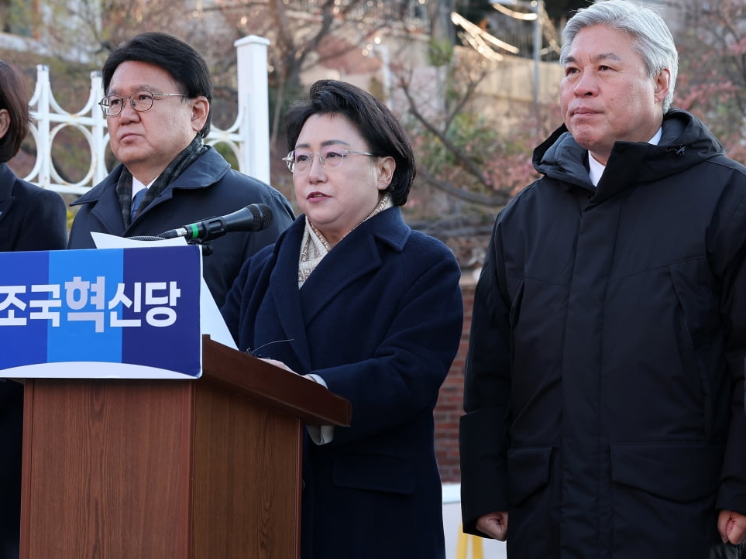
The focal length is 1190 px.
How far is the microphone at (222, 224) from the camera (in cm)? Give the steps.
Edges: (161, 238), (266, 205)
Physical size across the view: about 23.6 cm
Size in pixels = sqrt((266 - 161)^2 + (238 - 205)^2) = 110 px
Distance from the camera = focal length * physical size / size in pixels = 1190 * 23.6 / 110 = 255.3 cm
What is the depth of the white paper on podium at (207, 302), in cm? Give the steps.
Edges: (93, 232), (236, 349)
Physical size across the view: about 36.8 cm
Size in pixels = sqrt((236 - 93)^2 + (349 - 232)^2) = 185 px
Distance from the camera = focal length * physical size / size in pixels = 1190 * 36.8 / 185 = 236.7 cm
